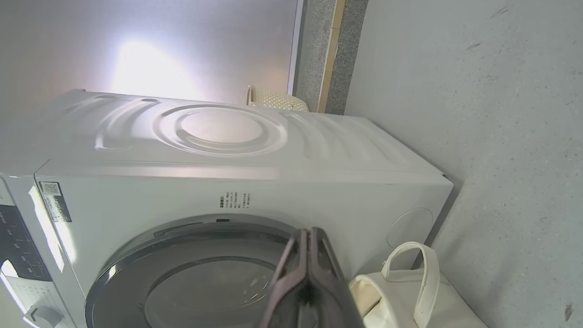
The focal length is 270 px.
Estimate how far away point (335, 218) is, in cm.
47.6
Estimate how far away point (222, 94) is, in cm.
111.8
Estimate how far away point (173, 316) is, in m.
0.550
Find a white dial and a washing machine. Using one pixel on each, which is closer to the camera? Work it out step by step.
White dial: pixel (41, 316), depth ≈ 46.4 cm
Washing machine: pixel (137, 199), depth ≈ 36.5 cm
Comparison: 36.5 < 46.4
Closer: washing machine
